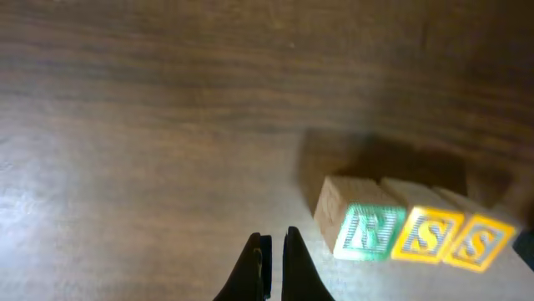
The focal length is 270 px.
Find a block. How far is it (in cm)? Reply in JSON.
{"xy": [360, 216], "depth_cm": 12.3}
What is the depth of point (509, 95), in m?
0.147
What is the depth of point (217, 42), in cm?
11.9
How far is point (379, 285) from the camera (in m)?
0.186
